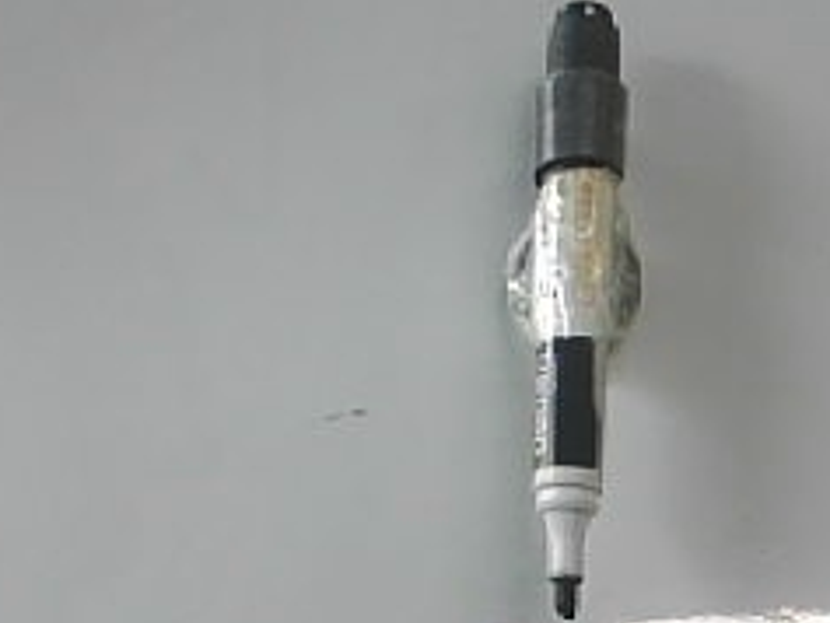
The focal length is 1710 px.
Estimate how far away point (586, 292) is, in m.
0.362
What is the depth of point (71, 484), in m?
0.382
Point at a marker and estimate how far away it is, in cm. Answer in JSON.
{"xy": [572, 267], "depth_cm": 36.3}
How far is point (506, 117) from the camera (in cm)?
39.7
